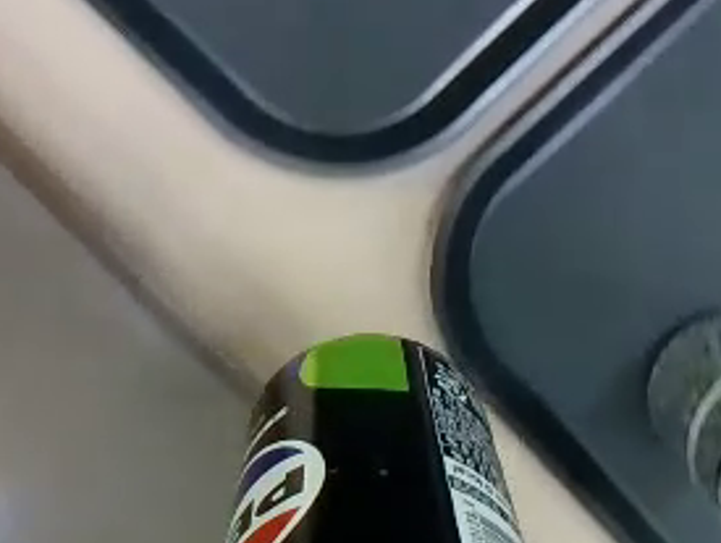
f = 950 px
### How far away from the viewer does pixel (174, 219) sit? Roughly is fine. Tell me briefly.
Pixel (174, 219) sits about 33 cm away.

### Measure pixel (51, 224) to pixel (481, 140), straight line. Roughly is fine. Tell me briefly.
15 cm

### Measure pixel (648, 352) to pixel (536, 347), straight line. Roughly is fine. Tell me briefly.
Looks like 4 cm.

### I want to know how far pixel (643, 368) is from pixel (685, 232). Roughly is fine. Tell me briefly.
Roughly 5 cm in a straight line.

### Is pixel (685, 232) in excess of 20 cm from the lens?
yes

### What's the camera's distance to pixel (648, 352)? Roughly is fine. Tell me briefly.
Somewhere near 34 cm.

